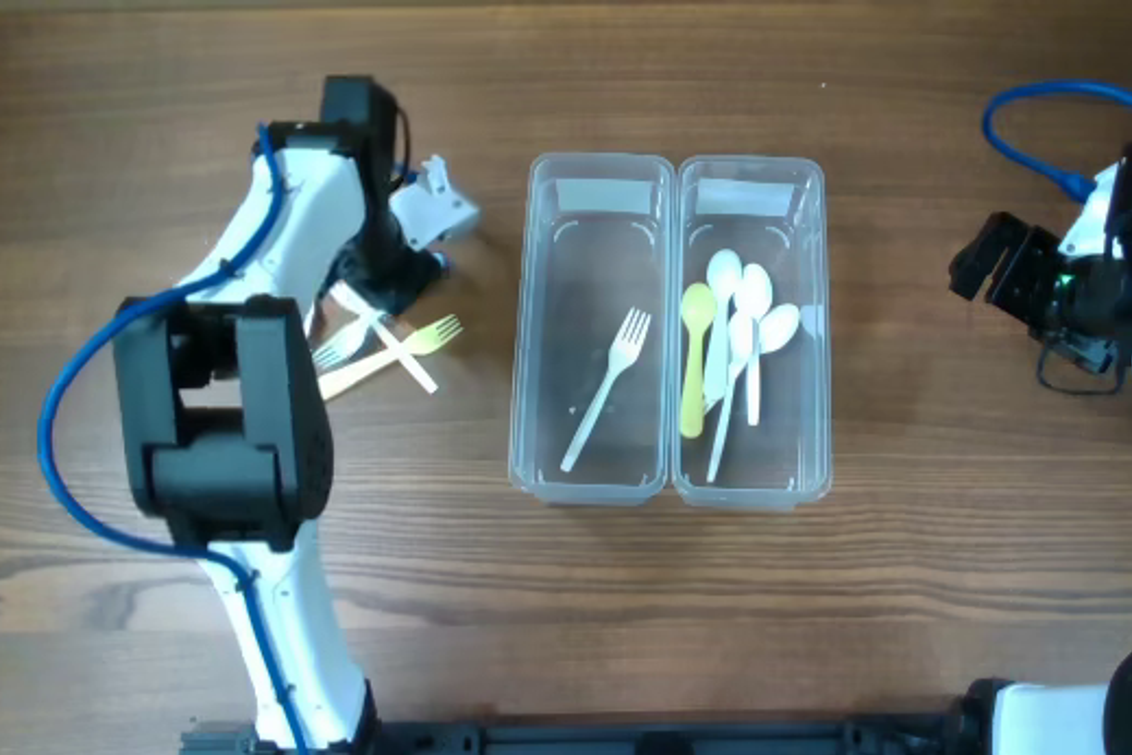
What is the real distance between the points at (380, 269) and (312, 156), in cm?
17.6
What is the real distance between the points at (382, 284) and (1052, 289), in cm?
53.1
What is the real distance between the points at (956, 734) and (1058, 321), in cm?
30.3
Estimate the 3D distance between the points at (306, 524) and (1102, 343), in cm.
58.0
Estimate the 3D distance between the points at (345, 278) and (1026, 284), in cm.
55.1
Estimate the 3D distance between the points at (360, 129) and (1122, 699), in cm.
58.0
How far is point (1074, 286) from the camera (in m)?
0.684
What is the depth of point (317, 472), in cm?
56.1
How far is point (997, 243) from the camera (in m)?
0.748
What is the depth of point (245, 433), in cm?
52.1
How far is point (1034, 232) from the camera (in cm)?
72.9
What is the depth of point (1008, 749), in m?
0.656
